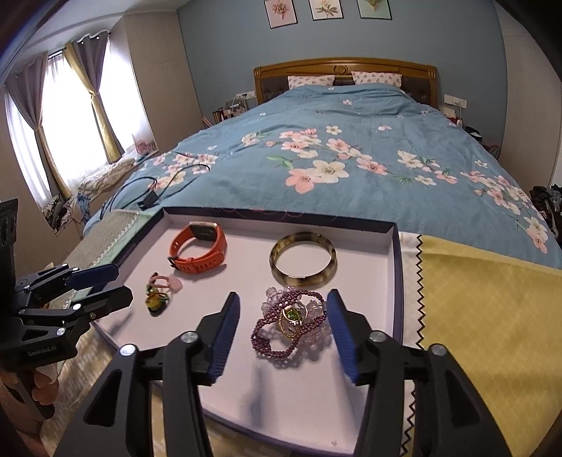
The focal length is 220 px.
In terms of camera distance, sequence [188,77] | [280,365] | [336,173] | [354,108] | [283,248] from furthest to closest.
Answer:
1. [188,77]
2. [354,108]
3. [336,173]
4. [283,248]
5. [280,365]

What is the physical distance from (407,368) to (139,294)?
0.829 feet

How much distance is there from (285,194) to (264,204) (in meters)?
0.05

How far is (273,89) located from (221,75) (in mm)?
787

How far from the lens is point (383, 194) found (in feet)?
1.26

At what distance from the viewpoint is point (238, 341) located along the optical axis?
0.508 feet

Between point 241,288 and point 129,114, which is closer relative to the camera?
point 241,288

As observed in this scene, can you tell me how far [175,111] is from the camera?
6.606 feet

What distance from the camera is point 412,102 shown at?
114.9 cm

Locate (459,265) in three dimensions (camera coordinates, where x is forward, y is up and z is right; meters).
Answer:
(0.156, -0.022, 0.172)

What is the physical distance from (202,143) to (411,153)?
981 millimetres

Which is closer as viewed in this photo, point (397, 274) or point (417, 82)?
point (397, 274)

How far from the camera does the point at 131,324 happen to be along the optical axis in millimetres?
173

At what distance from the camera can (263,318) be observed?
166 mm

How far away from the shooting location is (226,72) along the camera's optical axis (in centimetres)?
187.1

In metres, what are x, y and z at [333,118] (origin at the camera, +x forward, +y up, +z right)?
(0.841, 0.563, 0.232)

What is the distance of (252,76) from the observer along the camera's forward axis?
183.5 cm
